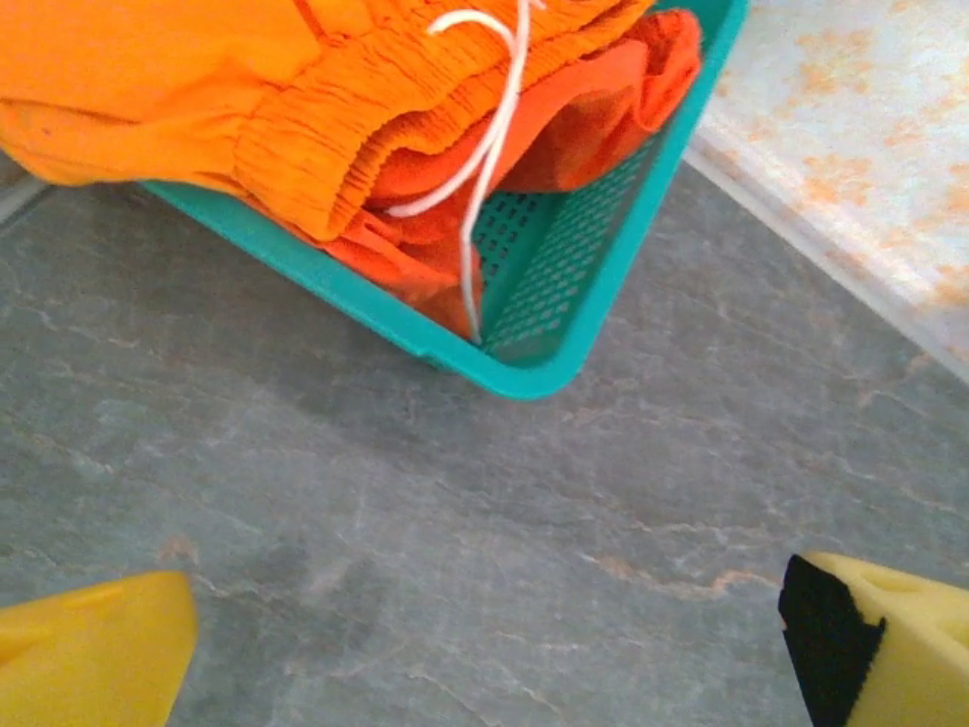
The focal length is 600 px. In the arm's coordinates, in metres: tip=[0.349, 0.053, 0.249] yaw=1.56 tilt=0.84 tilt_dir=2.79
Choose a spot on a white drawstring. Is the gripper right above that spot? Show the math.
White drawstring: at (492, 152)
Where the gripper would land: (329, 574)
Offset right in the image: about 0.041 m
Offset up in the image: about 0.169 m
Image right, in the arm's axes = (cos(yaw), sin(yaw)) = (cos(1.56), sin(1.56)) = (0.011, 1.000)
Image up, in the arm's axes = (-sin(yaw), cos(yaw)) = (-1.000, 0.011)
Move = offset right * image right + offset up * image up = 0.041 * (0.011, 1.000) + 0.169 * (-1.000, 0.011) = (-0.169, 0.043) m
Target = tip + move = (0.349, 0.053) + (-0.169, 0.043) = (0.180, 0.096) m
Distance to move = sqrt((-0.169)^2 + 0.043^2) = 0.174 m
Lined up (within 0.02 m)? 0.174 >= 0.02, so no
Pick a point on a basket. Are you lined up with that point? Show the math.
Basket: at (582, 279)
Where the gripper would land: (329, 574)
Offset right in the image: about 0.102 m
Offset up in the image: about 0.138 m
Image right, in the arm's axes = (cos(yaw), sin(yaw)) = (cos(1.56), sin(1.56)) = (0.011, 1.000)
Image up, in the arm's axes = (-sin(yaw), cos(yaw)) = (-1.000, 0.011)
Move = offset right * image right + offset up * image up = 0.102 * (0.011, 1.000) + 0.138 * (-1.000, 0.011) = (-0.137, 0.104) m
Target = tip + move = (0.349, 0.053) + (-0.137, 0.104) = (0.212, 0.157) m
Distance to move = sqrt((-0.137)^2 + 0.104^2) = 0.172 m
Lined up (within 0.02 m)? 0.172 >= 0.02, so no
